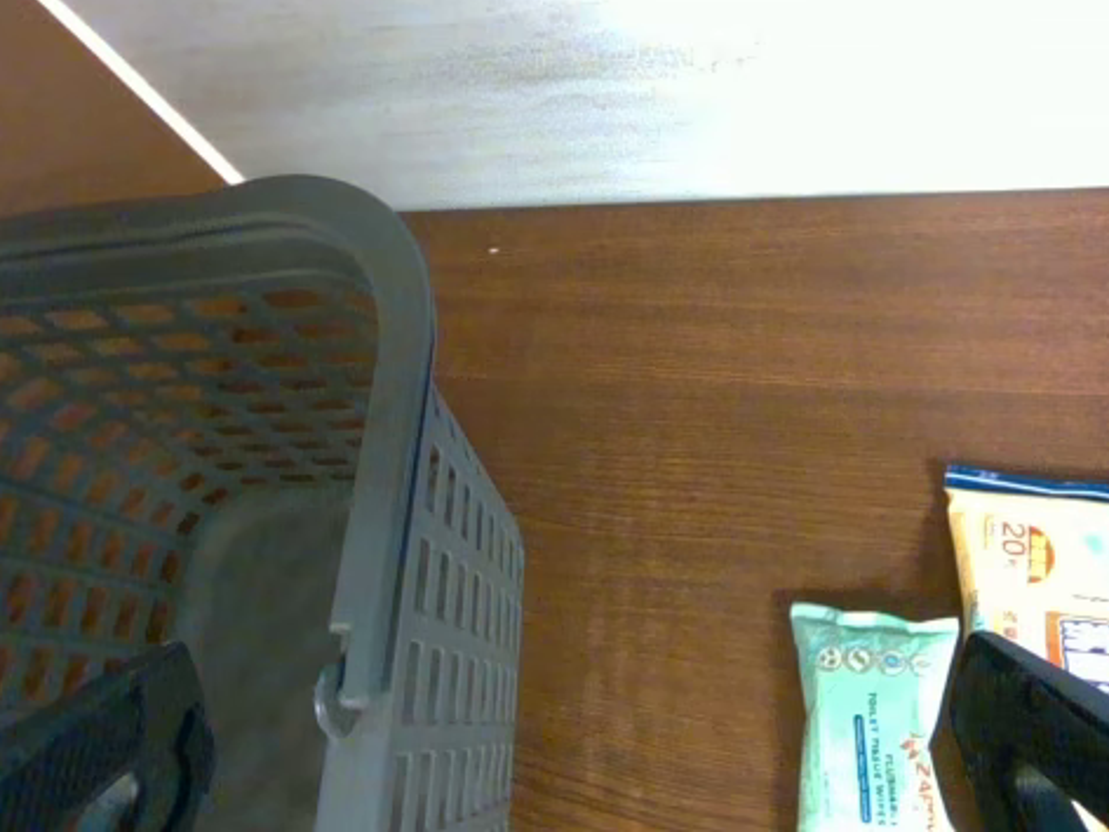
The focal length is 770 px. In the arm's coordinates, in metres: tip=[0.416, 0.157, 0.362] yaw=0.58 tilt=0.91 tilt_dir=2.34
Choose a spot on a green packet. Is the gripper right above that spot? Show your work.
Green packet: pixel (875, 656)
Going straight down, the gripper lands at: (735, 744)
Error right in the picture ≈ 0.076 m
Error up in the picture ≈ 0.042 m
Picture right, in the arm's axes = (cos(yaw), sin(yaw)) = (cos(0.58), sin(0.58)) = (0.836, 0.548)
Picture up, in the arm's axes = (-sin(yaw), cos(yaw)) = (-0.548, 0.836)
Move = error right · picture right + error up · picture up = 0.076 · (0.836, 0.548) + 0.042 · (-0.548, 0.836) = (0.041, 0.077) m
New position = tip + move = (0.416, 0.157) + (0.041, 0.077) = (0.457, 0.234) m
Length of the move = √(0.041² + 0.077²) = 0.087 m
Lined up (within 0.02 m)? 0.087 ≥ 0.02, so no
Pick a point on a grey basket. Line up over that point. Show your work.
Grey basket: pixel (149, 452)
Going straight down, the gripper lands at: (735, 744)
Error right in the picture ≈ -0.325 m
Error up in the picture ≈ 0.154 m
Picture right, in the arm's axes = (cos(yaw), sin(yaw)) = (cos(0.58), sin(0.58)) = (0.836, 0.548)
Picture up, in the arm's axes = (-sin(yaw), cos(yaw)) = (-0.548, 0.836)
Move = error right · picture right + error up · picture up = -0.325 · (0.836, 0.548) + 0.154 · (-0.548, 0.836) = (-0.356, -0.049) m
New position = tip + move = (0.416, 0.157) + (-0.356, -0.049) = (0.060, 0.108) m
Length of the move = √((-0.356)² + (-0.049)²) = 0.359 m
Already lined up (within 0.02 m)? 0.359 ≥ 0.02, so no
